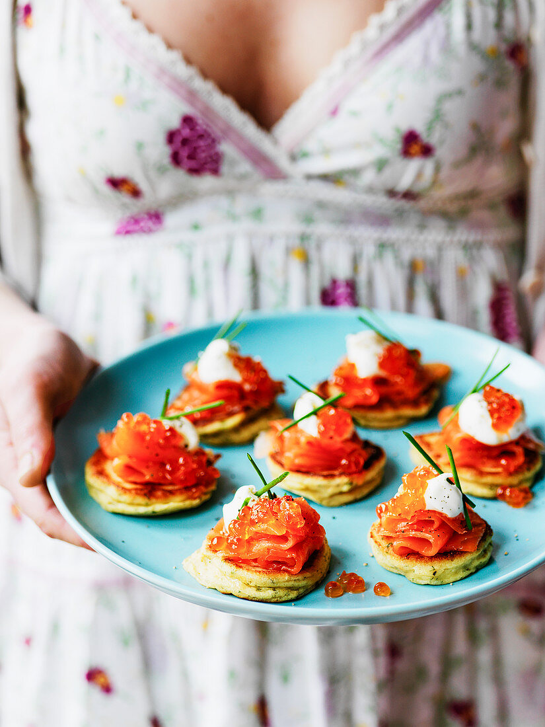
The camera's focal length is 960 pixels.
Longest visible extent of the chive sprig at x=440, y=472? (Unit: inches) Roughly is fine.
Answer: 2 inches
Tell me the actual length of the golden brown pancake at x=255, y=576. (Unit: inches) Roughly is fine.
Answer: 2 inches
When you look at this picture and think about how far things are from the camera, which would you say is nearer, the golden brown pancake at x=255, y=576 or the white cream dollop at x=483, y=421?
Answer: the golden brown pancake
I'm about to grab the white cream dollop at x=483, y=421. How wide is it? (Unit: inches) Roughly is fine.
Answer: 1 inch
